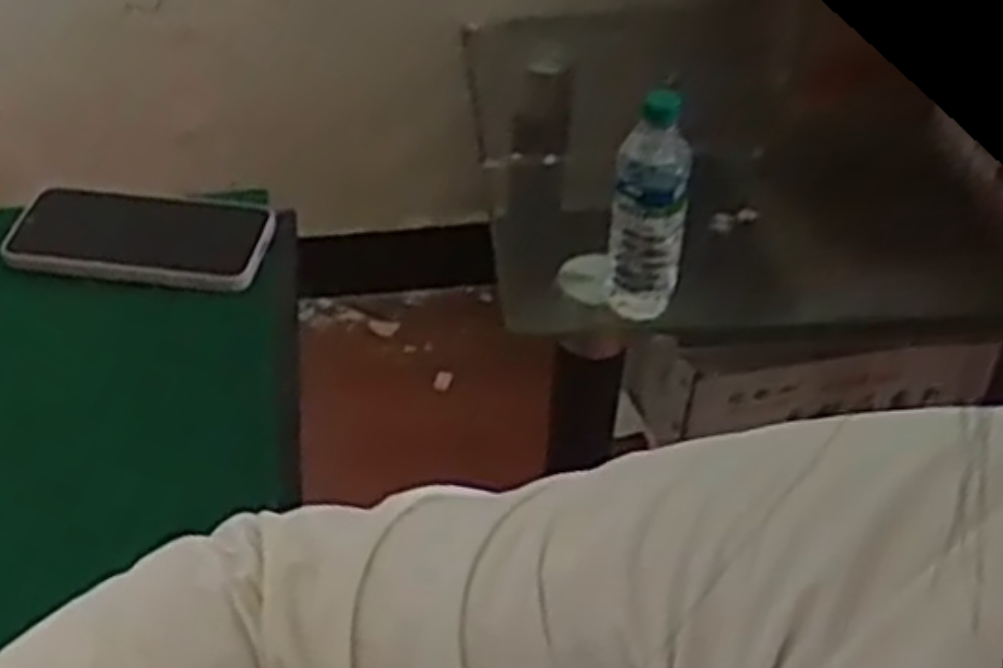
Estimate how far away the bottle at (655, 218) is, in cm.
113.2
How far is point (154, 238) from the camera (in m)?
0.767
